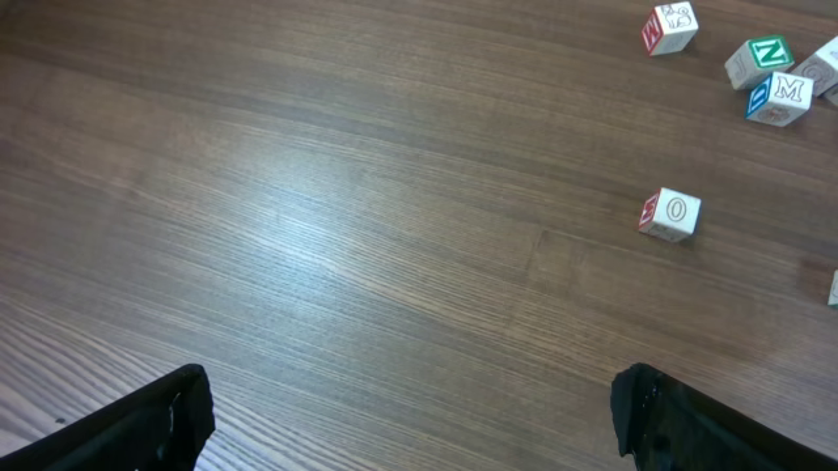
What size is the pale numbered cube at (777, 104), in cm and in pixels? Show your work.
Physical span ≈ 4.1 cm
Edge pixels: (774, 124), (784, 74)
Span in pixels = √((784 − 774)² + (124 − 74)²) = 51 px
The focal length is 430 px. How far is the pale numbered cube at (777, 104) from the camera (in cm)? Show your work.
Distance = focal length × physical span / span in pixels = 430 × 4.1 / 51 = 34.6 cm
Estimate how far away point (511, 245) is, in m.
0.36
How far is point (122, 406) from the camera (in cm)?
7.1
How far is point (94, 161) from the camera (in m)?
0.41
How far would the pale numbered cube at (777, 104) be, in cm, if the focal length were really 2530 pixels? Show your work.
Distance = focal length × physical span / span in pixels = 2530 × 4.1 / 51 = 203.4 cm
